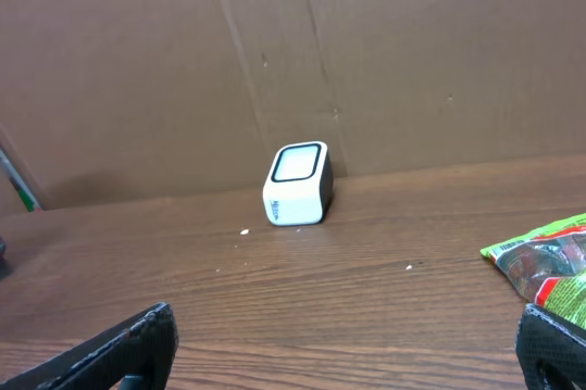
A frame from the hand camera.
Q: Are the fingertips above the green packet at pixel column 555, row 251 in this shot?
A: no
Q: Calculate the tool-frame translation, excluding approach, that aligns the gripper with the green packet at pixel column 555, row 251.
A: right: 19.5 cm and down: 11.3 cm
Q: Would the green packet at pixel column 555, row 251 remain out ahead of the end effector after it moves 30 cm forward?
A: no
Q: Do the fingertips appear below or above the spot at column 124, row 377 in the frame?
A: above
